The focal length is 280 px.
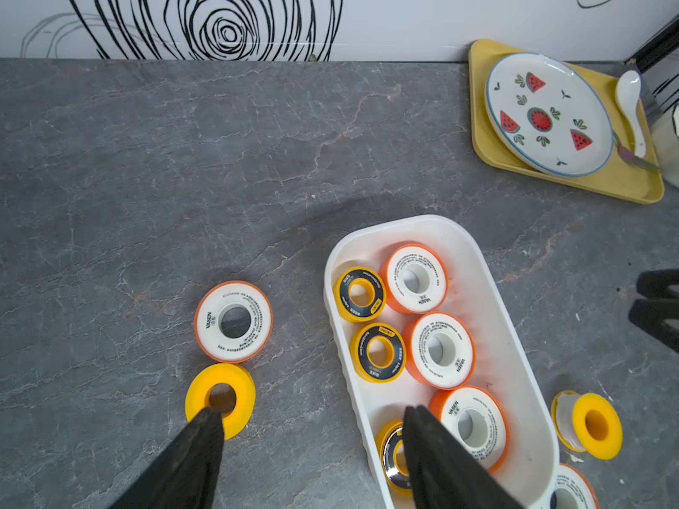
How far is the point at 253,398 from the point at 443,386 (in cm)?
18.2

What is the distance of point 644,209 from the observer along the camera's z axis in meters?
0.473

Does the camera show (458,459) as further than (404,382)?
No

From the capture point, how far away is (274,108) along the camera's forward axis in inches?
14.38

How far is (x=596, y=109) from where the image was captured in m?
0.484

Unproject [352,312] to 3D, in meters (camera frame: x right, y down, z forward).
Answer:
(0.012, 0.056, 0.293)

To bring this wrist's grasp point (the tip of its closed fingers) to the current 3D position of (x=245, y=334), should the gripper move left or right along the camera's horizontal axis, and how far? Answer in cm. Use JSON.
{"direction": "left", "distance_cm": 7.9}

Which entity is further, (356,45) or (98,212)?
(356,45)

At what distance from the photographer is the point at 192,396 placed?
9.12 inches

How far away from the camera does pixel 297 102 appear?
377 millimetres

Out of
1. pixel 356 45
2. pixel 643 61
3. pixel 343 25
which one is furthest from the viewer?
pixel 643 61

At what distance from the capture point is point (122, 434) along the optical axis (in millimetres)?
229

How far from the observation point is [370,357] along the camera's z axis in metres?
0.297

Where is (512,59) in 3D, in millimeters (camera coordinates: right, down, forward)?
(262, -282, 471)

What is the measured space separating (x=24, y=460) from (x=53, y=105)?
336 mm

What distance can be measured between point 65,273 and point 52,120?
0.563 feet

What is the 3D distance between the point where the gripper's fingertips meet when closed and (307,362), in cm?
20.1

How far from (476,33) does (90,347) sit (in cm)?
63.7

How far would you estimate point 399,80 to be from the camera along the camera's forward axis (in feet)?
1.418

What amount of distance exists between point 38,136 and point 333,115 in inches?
13.36

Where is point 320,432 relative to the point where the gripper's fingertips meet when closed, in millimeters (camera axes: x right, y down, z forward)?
(-10, 109, 177)

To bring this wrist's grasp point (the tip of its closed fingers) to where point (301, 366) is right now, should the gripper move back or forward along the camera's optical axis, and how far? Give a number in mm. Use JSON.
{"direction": "forward", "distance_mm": 191}

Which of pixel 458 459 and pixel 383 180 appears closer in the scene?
pixel 458 459

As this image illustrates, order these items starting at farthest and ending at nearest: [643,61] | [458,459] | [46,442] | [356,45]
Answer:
[643,61] → [356,45] → [46,442] → [458,459]

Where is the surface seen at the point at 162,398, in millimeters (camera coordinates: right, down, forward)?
(-163, 124, 244)

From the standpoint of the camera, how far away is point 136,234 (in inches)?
10.95

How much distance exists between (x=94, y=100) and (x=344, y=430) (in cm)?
44.1
